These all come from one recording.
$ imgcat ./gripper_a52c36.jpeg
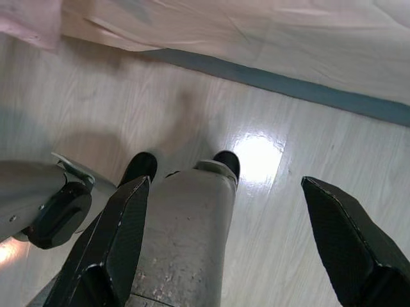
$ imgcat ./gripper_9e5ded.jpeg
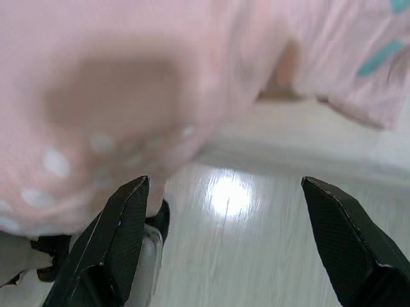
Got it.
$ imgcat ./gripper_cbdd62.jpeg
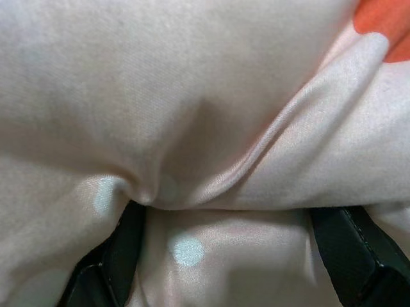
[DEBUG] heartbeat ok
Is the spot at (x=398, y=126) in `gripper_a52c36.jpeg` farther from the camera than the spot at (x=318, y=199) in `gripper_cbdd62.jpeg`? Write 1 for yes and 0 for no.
1

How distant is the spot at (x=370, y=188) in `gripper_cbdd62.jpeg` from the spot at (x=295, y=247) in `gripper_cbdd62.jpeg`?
About 4.1 cm

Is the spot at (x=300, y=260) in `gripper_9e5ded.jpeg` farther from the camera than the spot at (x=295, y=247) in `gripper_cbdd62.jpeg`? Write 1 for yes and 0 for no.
1

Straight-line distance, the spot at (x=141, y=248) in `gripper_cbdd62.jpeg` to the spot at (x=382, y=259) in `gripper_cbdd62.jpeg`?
About 7.6 cm

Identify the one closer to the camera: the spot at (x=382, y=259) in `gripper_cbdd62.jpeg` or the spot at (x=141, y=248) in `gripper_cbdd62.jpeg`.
The spot at (x=382, y=259) in `gripper_cbdd62.jpeg`

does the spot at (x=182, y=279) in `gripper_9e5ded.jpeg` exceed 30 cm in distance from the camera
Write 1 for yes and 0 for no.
1

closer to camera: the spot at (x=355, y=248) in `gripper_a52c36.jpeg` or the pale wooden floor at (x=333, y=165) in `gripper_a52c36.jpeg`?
The spot at (x=355, y=248) in `gripper_a52c36.jpeg`

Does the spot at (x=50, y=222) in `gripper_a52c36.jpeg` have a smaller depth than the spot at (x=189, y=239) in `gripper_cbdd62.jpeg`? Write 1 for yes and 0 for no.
0

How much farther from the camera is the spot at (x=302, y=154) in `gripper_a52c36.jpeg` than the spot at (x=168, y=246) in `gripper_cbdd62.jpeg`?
49.3 cm

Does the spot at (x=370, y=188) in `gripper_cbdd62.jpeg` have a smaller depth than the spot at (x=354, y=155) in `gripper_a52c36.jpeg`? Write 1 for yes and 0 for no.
1

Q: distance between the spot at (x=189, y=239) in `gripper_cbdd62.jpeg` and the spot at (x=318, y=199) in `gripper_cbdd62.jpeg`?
About 5.0 cm

